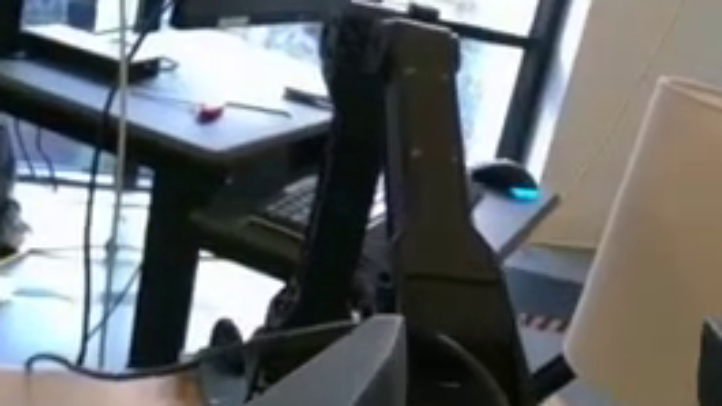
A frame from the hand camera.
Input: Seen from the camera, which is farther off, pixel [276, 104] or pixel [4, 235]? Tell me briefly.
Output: Between pixel [276, 104] and pixel [4, 235], the more distant from the lens is pixel [4, 235].
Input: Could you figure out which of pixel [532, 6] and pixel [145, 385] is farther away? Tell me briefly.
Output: Of pixel [532, 6] and pixel [145, 385], the one sitting further away is pixel [532, 6].
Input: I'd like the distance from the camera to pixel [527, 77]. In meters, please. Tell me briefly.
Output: The depth of pixel [527, 77] is 3.64 m.
